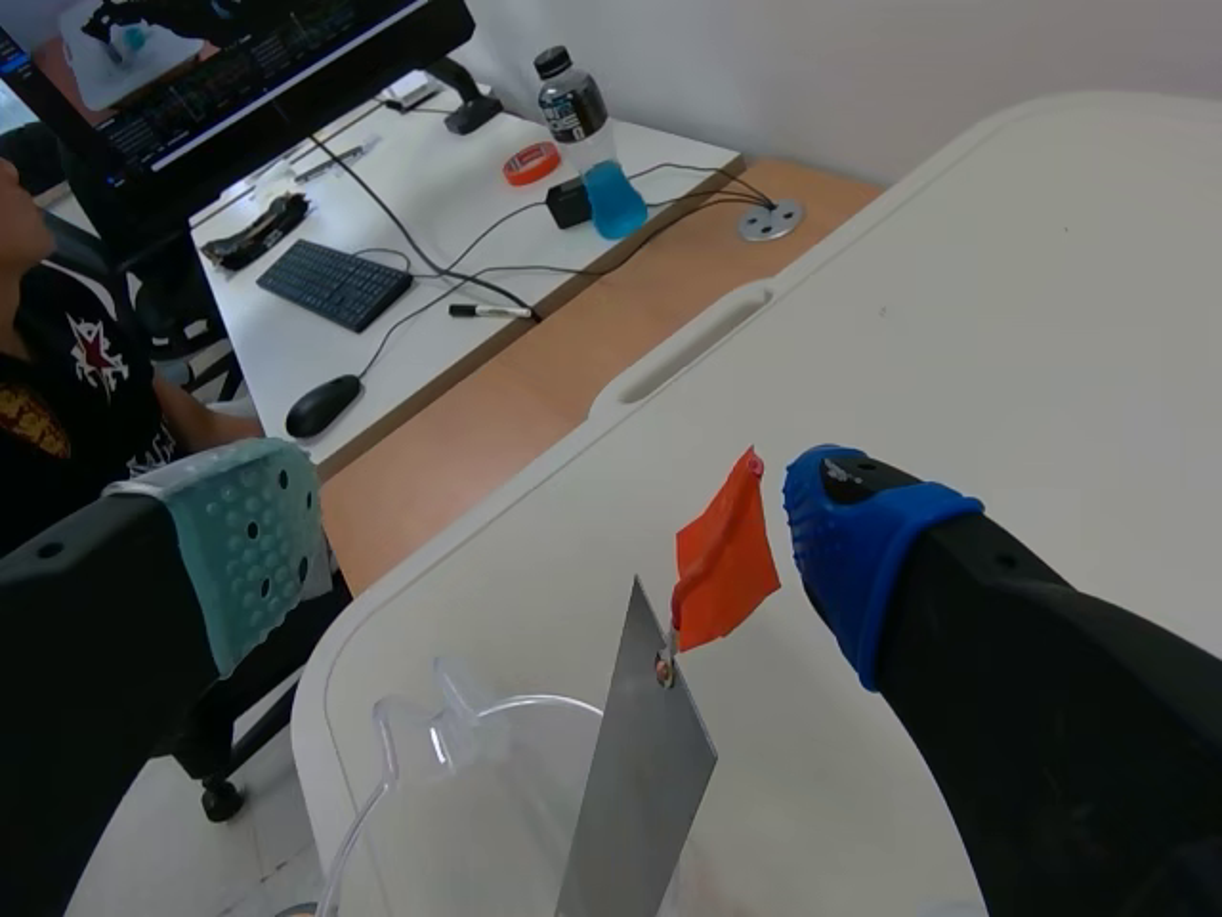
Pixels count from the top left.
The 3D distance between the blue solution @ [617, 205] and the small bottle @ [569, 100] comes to 13.9 cm.
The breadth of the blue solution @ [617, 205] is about 5.7 cm.
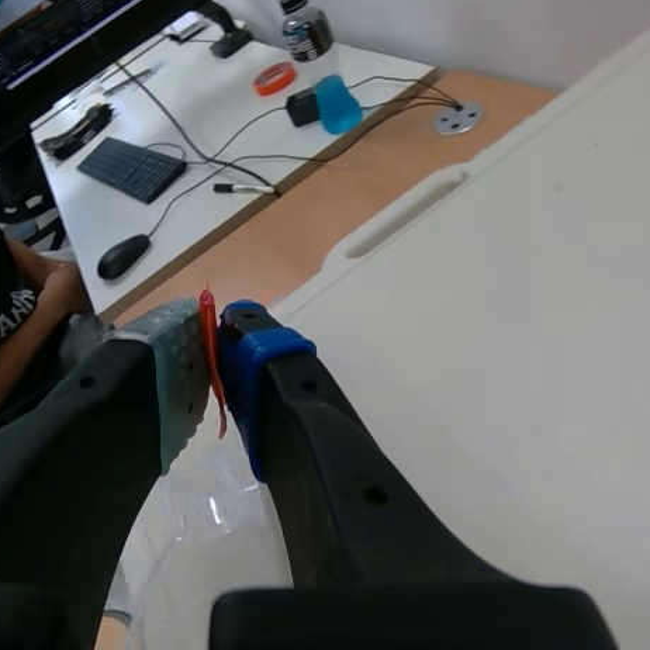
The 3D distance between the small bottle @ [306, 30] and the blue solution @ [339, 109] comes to 13.8 cm.
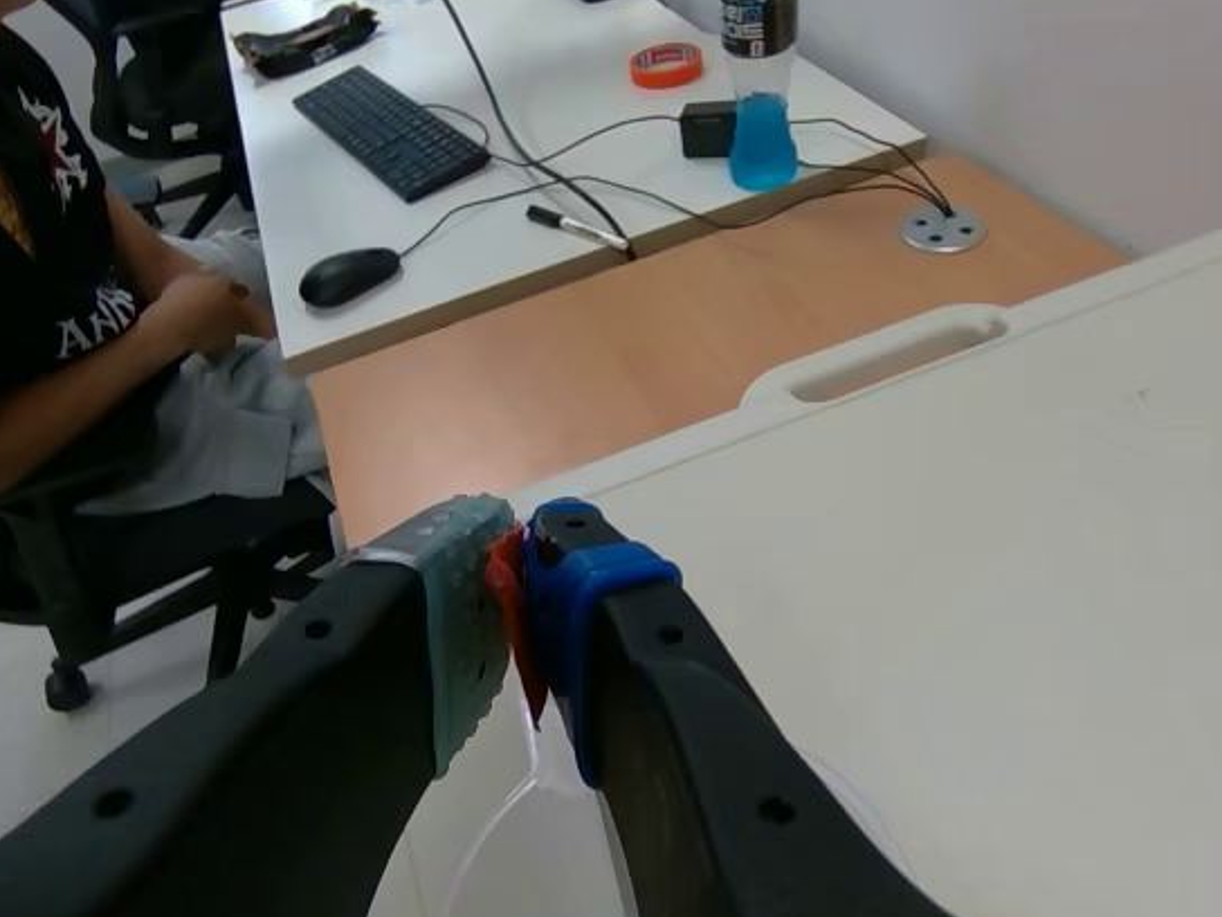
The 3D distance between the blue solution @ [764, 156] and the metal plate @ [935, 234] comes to 18.7 cm.
